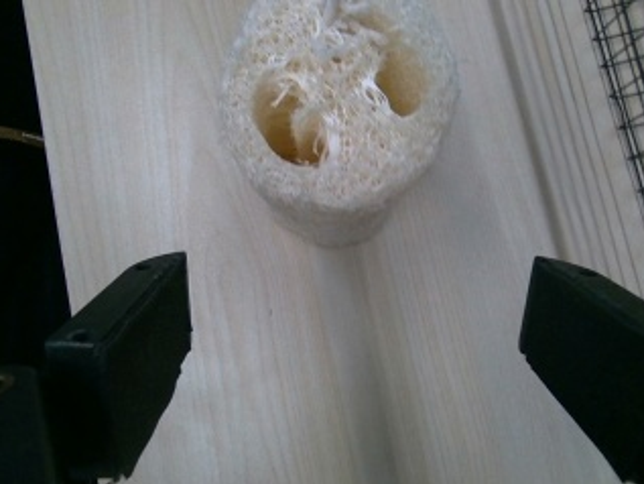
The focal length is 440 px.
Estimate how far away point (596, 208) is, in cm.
18.1
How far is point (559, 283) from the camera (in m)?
0.08
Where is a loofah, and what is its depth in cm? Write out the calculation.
Position in the image: (340, 90)
Edges: (224, 123), (447, 123)
Span in pixels = 447 - 224 = 223 px
Actual span ≈ 5.6 cm
Distance = focal length * actual span / span in pixels = 440 * 5.6 / 223 = 11.0 cm
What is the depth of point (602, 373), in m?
0.07
